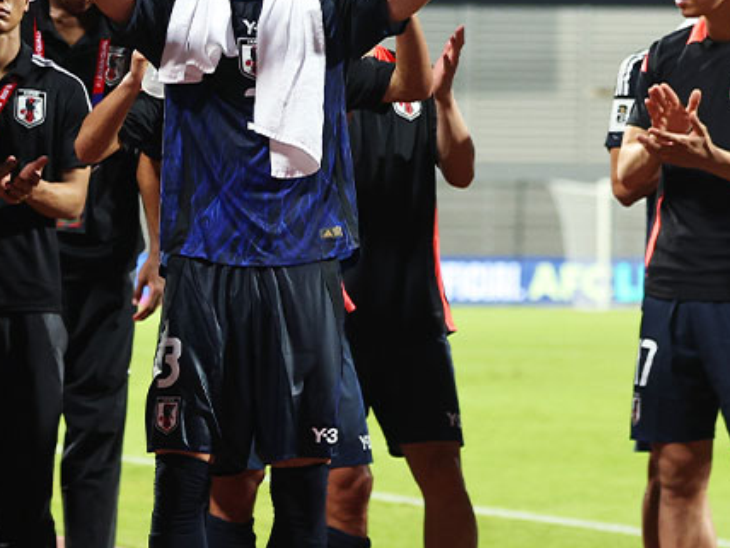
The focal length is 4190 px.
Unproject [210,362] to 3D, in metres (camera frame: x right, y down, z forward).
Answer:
(-0.38, 0.22, 10.28)

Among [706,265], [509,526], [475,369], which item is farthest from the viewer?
[475,369]

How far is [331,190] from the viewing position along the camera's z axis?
10485 millimetres

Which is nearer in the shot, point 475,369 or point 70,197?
point 70,197

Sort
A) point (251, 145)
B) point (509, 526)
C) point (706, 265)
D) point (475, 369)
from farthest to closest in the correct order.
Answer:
point (475, 369) → point (509, 526) → point (706, 265) → point (251, 145)

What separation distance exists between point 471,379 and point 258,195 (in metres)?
31.7

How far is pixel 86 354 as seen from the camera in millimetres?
14061

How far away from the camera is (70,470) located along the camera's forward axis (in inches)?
549

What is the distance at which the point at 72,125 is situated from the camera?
12.9m

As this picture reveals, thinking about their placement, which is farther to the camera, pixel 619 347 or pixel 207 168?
pixel 619 347

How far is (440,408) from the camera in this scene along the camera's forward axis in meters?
12.6

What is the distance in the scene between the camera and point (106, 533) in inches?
545

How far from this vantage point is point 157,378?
33.8ft

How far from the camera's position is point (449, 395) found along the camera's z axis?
41.4 ft

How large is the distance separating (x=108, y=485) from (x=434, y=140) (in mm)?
1908

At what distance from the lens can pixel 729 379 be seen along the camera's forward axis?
12.2 metres

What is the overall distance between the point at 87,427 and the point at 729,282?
2622 millimetres

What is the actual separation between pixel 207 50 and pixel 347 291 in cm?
244

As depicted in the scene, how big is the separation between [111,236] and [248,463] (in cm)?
379

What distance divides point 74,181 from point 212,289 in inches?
95.4

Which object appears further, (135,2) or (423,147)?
(423,147)

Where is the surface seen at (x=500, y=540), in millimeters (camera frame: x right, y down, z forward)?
(676, 1328, 20972)

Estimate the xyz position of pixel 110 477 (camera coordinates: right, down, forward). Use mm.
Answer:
(-851, 678, 13976)
